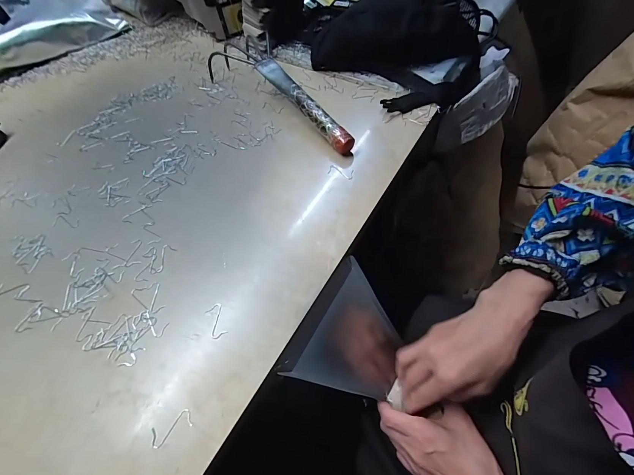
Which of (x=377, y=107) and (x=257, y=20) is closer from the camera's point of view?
(x=377, y=107)

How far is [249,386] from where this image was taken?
0.907ft

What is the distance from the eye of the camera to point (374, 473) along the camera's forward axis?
1.354 feet

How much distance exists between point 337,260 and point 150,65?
21.29 inches

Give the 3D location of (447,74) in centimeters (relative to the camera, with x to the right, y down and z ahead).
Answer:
(21.0, -26.3, 48.6)

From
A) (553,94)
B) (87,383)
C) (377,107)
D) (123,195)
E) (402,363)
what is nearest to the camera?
(87,383)

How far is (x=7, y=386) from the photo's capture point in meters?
0.283

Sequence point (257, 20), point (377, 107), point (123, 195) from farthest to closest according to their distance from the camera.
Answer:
point (257, 20)
point (377, 107)
point (123, 195)

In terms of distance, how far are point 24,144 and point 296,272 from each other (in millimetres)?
483

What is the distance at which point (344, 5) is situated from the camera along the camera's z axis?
1.956 feet

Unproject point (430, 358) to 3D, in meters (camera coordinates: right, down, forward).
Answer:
(0.117, 0.125, 0.310)

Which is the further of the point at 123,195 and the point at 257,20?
the point at 257,20

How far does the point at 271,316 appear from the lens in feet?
1.020

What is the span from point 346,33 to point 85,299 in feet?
1.690

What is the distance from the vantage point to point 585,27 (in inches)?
48.54

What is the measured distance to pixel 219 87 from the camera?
0.523 meters

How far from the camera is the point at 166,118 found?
1.592ft

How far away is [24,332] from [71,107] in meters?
0.392

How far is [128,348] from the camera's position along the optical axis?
29.9 centimetres

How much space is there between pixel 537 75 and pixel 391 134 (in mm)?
1316

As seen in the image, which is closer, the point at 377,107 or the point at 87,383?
the point at 87,383

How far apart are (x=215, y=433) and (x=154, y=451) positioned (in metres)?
0.052

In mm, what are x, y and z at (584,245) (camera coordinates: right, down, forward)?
(264, 8, 297)
